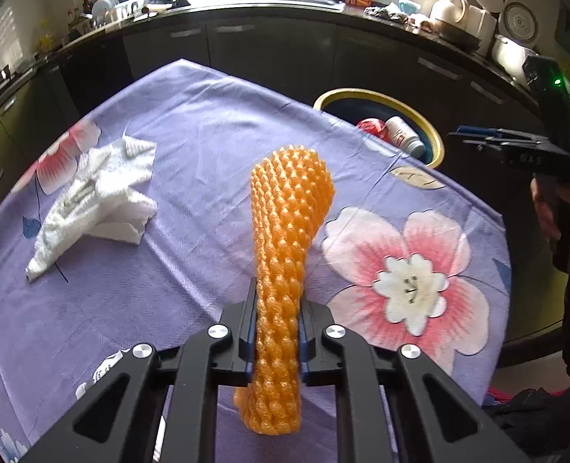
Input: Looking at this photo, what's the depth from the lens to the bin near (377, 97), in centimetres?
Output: 41.0
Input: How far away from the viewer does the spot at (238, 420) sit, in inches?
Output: 4.5
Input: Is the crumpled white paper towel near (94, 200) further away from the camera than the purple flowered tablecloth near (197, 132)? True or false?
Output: false
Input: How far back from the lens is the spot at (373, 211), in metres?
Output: 0.199
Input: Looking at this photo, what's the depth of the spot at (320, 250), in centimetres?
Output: 17.7
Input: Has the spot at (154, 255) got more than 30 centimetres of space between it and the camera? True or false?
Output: false
